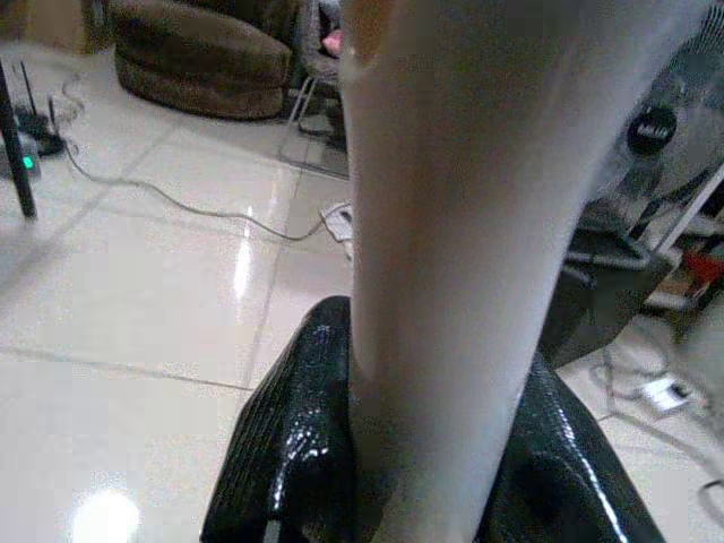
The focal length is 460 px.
Depth estimate for point 127,376, please.
(a) 3576 mm
(b) 401 mm
(c) 831 mm
(d) 1724 mm
(c) 831 mm
Is point 708,417 more than 700 mm from where the picture was taken?
(a) Yes
(b) No
(a) Yes
Looking at this photo, what's the depth of point 617,285?
(a) 1455 mm
(b) 1006 mm
(b) 1006 mm
